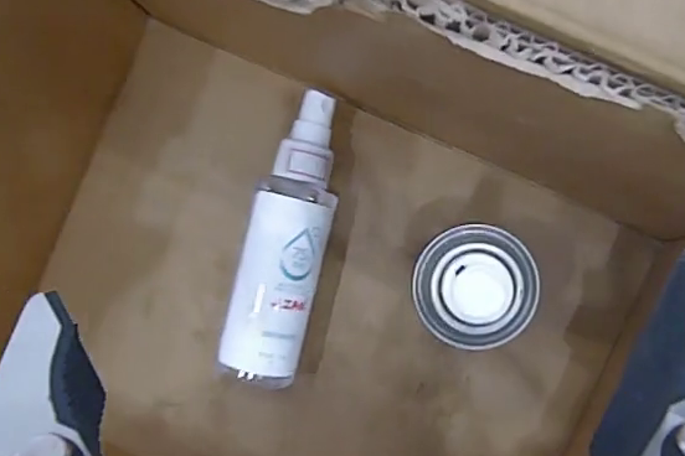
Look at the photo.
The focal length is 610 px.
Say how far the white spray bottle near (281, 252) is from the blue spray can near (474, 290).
~9.2 centimetres
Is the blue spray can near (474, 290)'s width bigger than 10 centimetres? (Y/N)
N
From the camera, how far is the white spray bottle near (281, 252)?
~27.7 centimetres
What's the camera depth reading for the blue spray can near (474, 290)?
~28.5 centimetres
